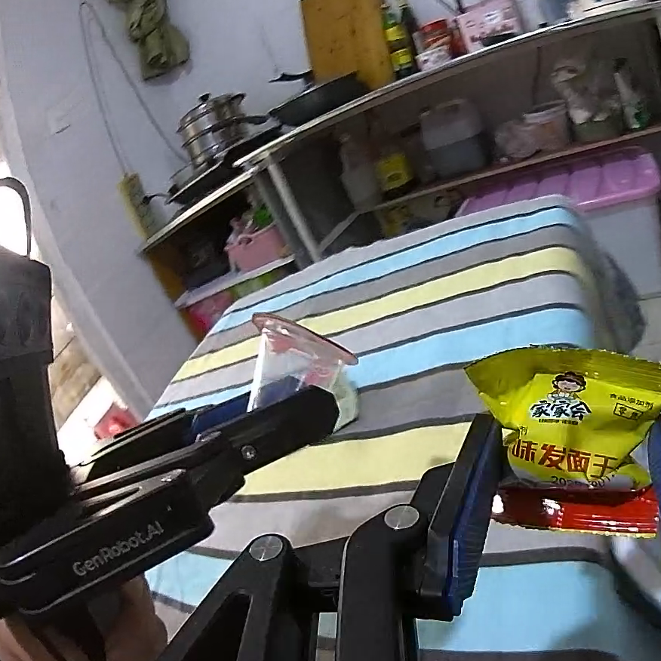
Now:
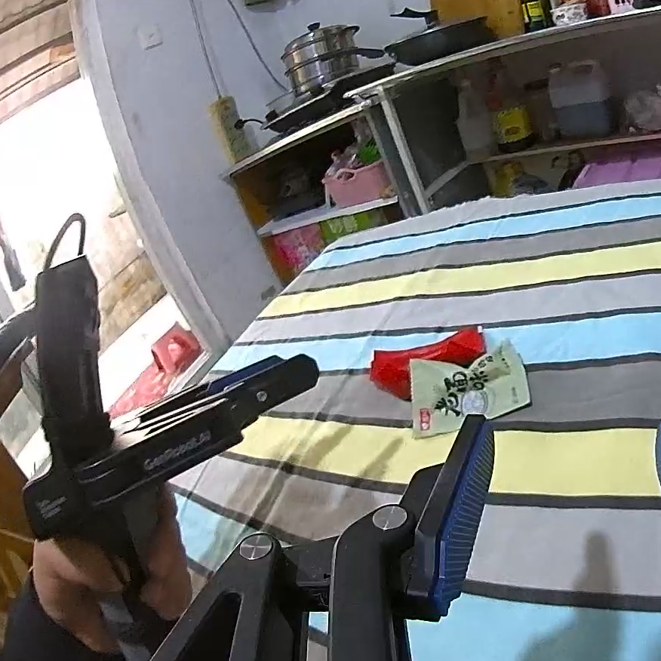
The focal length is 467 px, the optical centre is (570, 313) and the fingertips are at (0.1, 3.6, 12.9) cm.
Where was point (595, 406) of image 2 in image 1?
[402, 413]
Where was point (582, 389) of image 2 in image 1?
[395, 401]
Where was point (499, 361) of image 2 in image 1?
[338, 388]
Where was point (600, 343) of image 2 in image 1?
[413, 362]
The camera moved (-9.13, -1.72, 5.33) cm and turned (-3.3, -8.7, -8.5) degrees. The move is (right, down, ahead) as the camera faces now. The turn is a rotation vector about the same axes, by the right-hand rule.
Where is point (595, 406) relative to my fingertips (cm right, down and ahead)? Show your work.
Same point in image 1: (402, 413)
Lens distortion: too large to triangulate
Depth by eye ≈ 26.7 cm
Right of the camera = (x − centre x) × depth / focal length = (595 − 570) × 26.7 / 467 = 1.4 cm
Down from the camera = (y − centre y) × depth / focal length = (406 − 313) × 26.7 / 467 = 5.3 cm
Offset = (right, down, depth) − fingertips = (1.4, 5.3, 26.7) − (0.1, 3.6, 12.9) = (1.3, 1.7, 13.8) cm
Between the fingers? no
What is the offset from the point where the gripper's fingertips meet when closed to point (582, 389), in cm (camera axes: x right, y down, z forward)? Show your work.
Same point in image 1: (395, 401)
Lens distortion: too large to triangulate
Depth by eye ≈ 28.1 cm
Right of the camera = (x − centre x) × depth / focal length = (582 − 570) × 28.1 / 467 = 0.7 cm
Down from the camera = (y − centre y) × depth / focal length = (389 − 313) × 28.1 / 467 = 4.6 cm
Offset = (right, down, depth) − fingertips = (0.7, 4.6, 28.1) − (0.1, 3.6, 12.9) = (0.6, 1.0, 15.2) cm
Between the fingers? no
